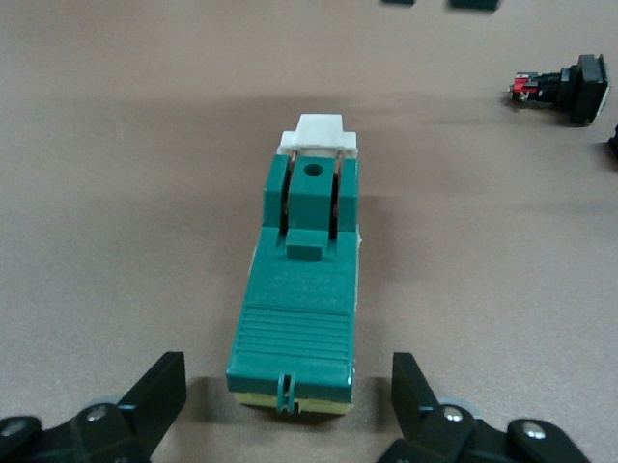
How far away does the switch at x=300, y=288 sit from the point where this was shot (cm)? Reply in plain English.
The image puts the switch at x=300, y=288 at a depth of 15 cm.

